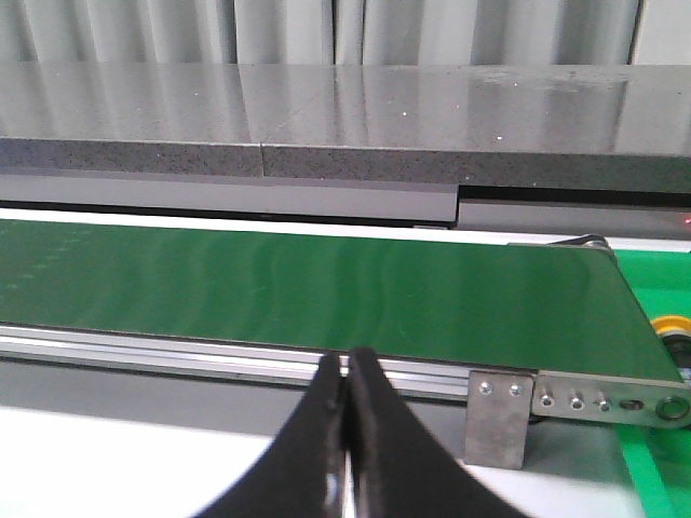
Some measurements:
Which is the more distant of point x=400, y=223 and point x=190, y=16?
Point x=190, y=16.
Which is the closer of the two, point x=78, y=63 or point x=32, y=193?
Point x=32, y=193.
how far away is point x=167, y=259 from the camera in this shot
Roughly is fine.
16 in.
Give the depth of point x=198, y=373 relative to the camera. Roughly is fine.
13 in.
Is point x=583, y=416 more than 7.4 in from where the picture was taken?
Yes.
How far are point x=583, y=416 and point x=167, y=259 from each other? Roughly is fine.
12 in.
